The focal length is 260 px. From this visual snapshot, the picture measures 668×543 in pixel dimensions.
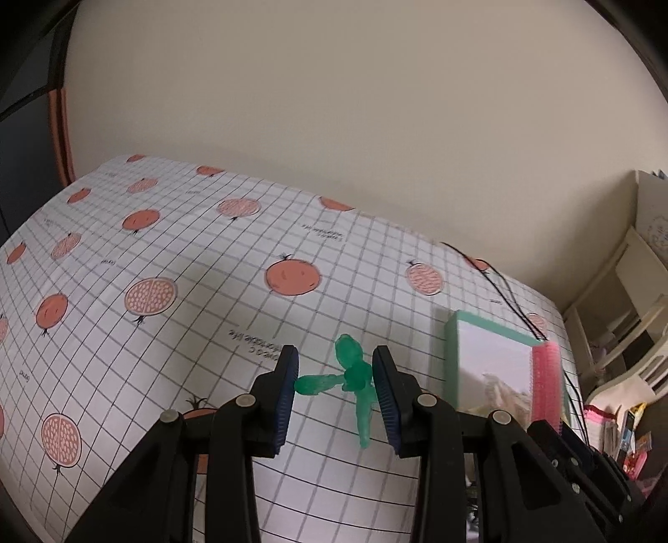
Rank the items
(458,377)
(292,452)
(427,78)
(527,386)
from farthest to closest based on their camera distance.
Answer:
1. (427,78)
2. (527,386)
3. (458,377)
4. (292,452)

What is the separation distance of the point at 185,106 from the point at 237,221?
40.1 cm

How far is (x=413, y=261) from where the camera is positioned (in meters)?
0.399

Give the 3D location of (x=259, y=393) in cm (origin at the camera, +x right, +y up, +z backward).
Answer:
(-2.6, -3.8, -8.3)

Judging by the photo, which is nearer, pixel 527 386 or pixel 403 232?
pixel 527 386

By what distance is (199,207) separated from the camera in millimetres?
381

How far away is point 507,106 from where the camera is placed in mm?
278

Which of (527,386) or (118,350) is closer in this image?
(118,350)

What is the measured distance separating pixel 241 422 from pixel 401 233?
0.428 meters

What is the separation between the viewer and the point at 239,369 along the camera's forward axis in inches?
8.90

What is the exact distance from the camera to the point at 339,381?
0.125m

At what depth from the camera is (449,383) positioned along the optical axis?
0.246 metres

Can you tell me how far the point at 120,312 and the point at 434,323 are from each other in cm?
39.6

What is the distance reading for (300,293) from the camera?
306mm

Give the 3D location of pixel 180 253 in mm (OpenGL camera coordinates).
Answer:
(-209, 47, -305)

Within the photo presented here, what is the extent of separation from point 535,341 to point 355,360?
1.150 feet

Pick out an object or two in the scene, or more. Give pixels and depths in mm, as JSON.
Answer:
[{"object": "plain cream wall", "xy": [334, 105], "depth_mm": 380}, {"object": "pomegranate-print grid cloth", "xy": [175, 259], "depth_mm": 296}]

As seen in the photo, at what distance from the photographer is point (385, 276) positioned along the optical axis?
1.179ft
